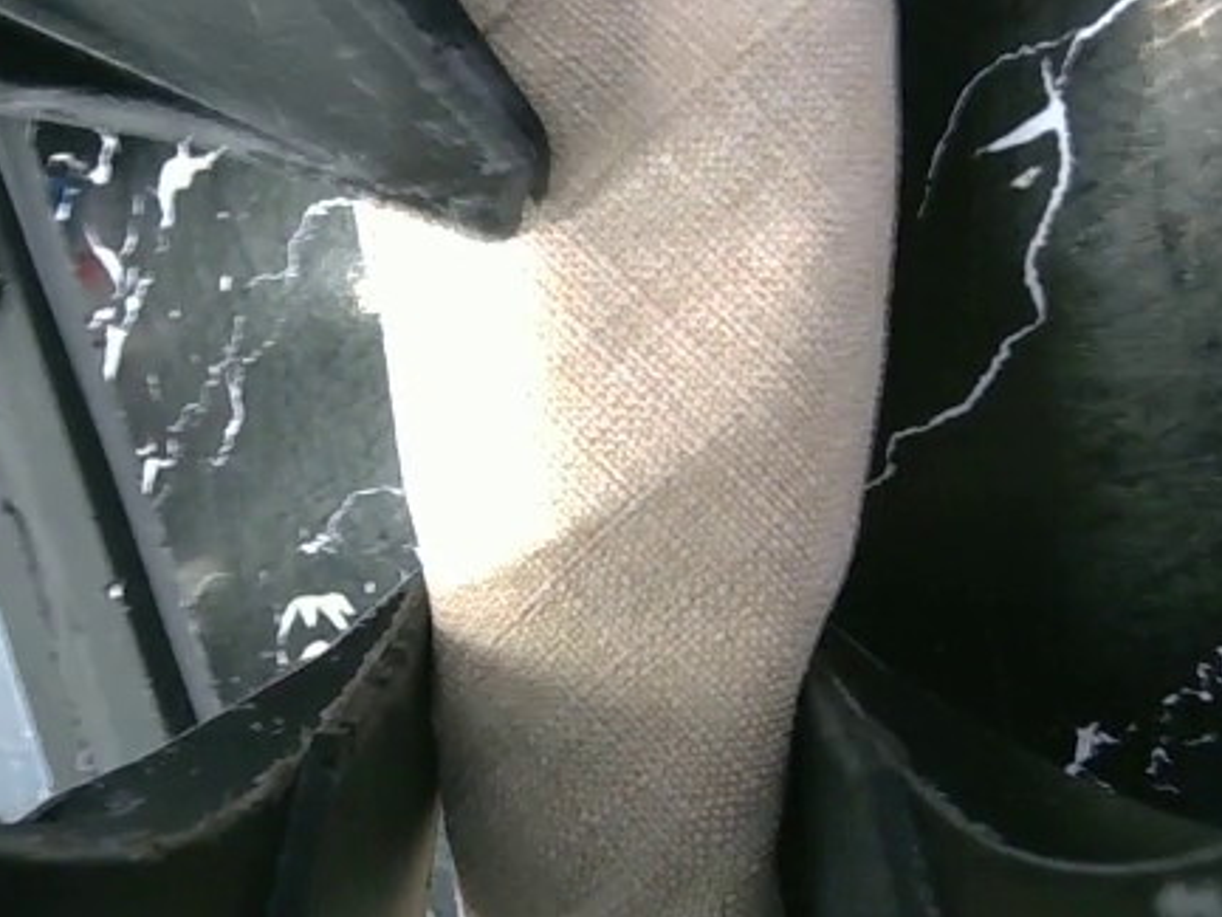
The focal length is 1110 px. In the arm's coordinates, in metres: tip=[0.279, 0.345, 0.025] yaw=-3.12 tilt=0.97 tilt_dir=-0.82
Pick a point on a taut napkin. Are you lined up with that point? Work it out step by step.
Taut napkin: pixel (644, 334)
Spot straight below the gripper: (687, 573)
Error right in the picture ~ 0.031 m (measured parallel to the ground, though from here the point appears left of the landing spot)
Error up in the picture ~ 0.040 m
Picture right, in the arm's axes = (cos(yaw), sin(yaw)) = (cos(-3.12), sin(-3.12)) = (-1.000, -0.022)
Picture up, in the arm's axes = (-sin(yaw), cos(yaw)) = (0.022, -1.000)
Move = error right * picture right + error up * picture up = 0.031 * (-1.000, -0.022) + 0.040 * (0.022, -1.000) = (-0.030, -0.041) m
Goal = tip + move = (0.279, 0.345) + (-0.030, -0.041) = (0.249, 0.304) m
Distance to move = sqrt((-0.030)**2 + (-0.041)**2) = 0.051 m
Lined up (within 0.02 m)? 0.051 >= 0.02, so no
